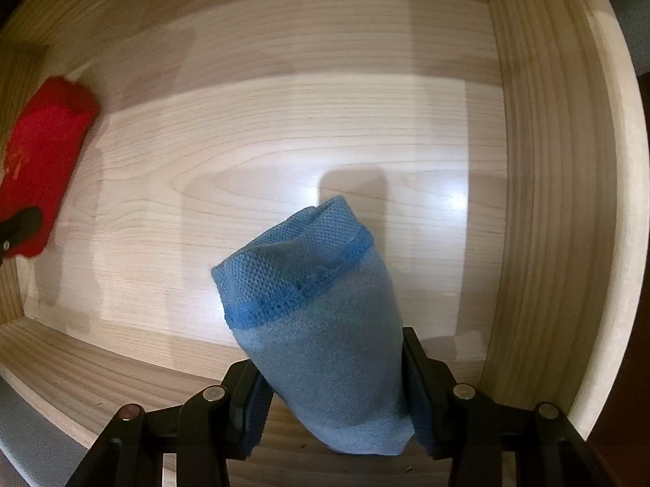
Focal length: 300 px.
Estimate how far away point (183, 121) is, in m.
0.129
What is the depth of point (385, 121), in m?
0.126
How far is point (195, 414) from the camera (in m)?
0.069
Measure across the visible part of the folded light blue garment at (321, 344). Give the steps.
True span ≈ 5.0 cm
Endpoints: (260, 372), (399, 310)
Apparent span = √((399 − 260)² + (372 − 310)²) = 152 px
